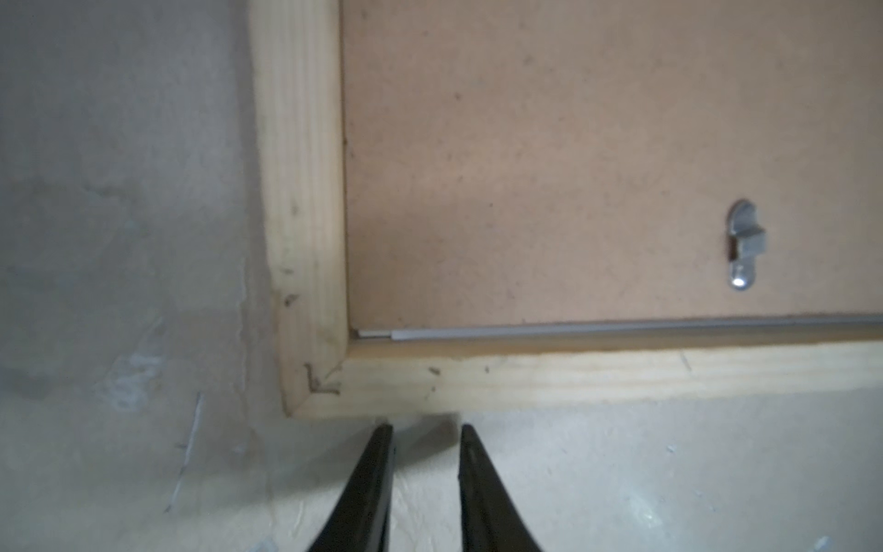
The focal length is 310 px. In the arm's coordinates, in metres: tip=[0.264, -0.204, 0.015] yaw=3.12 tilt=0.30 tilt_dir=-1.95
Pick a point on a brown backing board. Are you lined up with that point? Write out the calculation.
Brown backing board: pixel (562, 136)
Spot straight below the gripper: (421, 436)
Gap right in the image ≈ 0.036 m
Gap up in the image ≈ 0.084 m
Image right, in the arm's axes = (cos(yaw), sin(yaw)) = (cos(3.12), sin(3.12)) = (-1.000, 0.022)
Image up, in the arm's axes = (-sin(yaw), cos(yaw)) = (-0.022, -1.000)
Move = gap right * image right + gap up * image up = 0.036 * (-1.000, 0.022) + 0.084 * (-0.022, -1.000) = (-0.038, -0.083) m
Goal = tip + move = (0.264, -0.204) + (-0.038, -0.083) = (0.226, -0.287) m
Distance to move = sqrt((-0.038)^2 + (-0.083)^2) = 0.091 m
Lined up (within 0.02 m)? 0.091 >= 0.02, so no
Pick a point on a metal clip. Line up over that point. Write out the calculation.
Metal clip: pixel (746, 234)
Spot straight below the gripper: (421, 436)
Gap right in the image ≈ 0.094 m
Gap up in the image ≈ 0.059 m
Image right, in the arm's axes = (cos(yaw), sin(yaw)) = (cos(3.12), sin(3.12)) = (-1.000, 0.022)
Image up, in the arm's axes = (-sin(yaw), cos(yaw)) = (-0.022, -1.000)
Move = gap right * image right + gap up * image up = 0.094 * (-1.000, 0.022) + 0.059 * (-0.022, -1.000) = (-0.095, -0.057) m
Goal = tip + move = (0.264, -0.204) + (-0.095, -0.057) = (0.169, -0.261) m
Distance to move = sqrt((-0.095)^2 + (-0.057)^2) = 0.111 m
Lined up already (within 0.02 m)? 0.111 >= 0.02, so no
